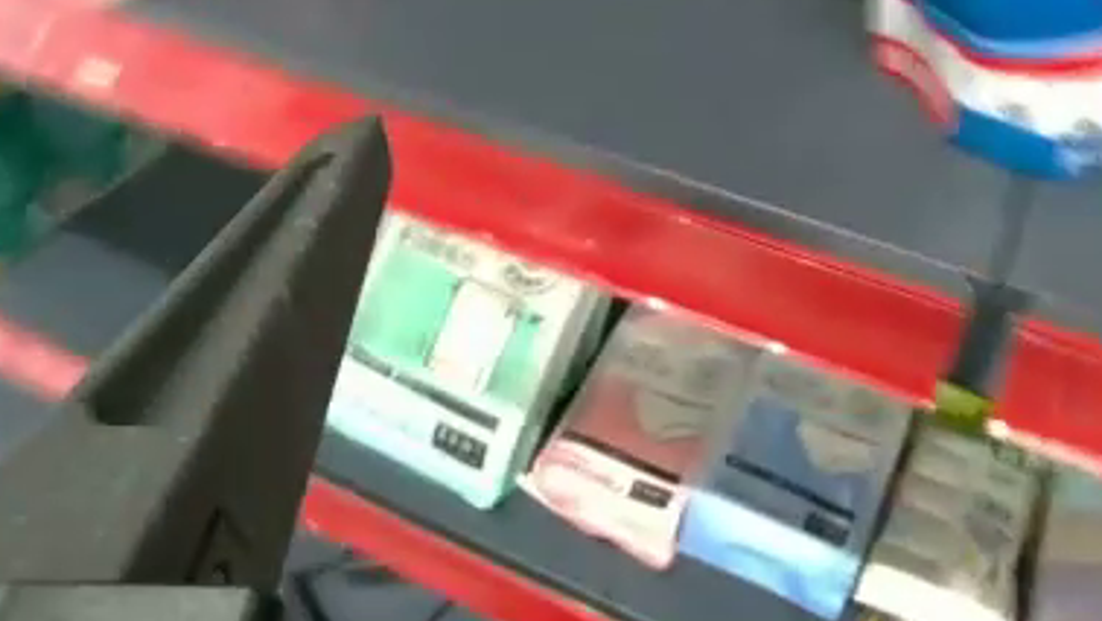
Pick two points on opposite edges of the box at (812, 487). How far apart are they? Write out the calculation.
Real size: about 11.6 cm
Endpoints: (721, 446), (878, 517)
Size in the image = sqrt((878 - 721)^2 + (517 - 446)^2) = 172 px
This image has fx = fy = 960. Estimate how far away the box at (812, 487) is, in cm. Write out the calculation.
Distance = focal length * real size / size in the image = 960 * 11.6 / 172 = 64.7 cm
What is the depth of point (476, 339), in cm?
70.5
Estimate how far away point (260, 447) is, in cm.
8.6
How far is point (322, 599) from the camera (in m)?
1.026
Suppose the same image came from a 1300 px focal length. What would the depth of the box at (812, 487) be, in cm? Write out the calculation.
Distance = focal length * real size / size in the image = 1300 * 11.6 / 172 = 87.7 cm
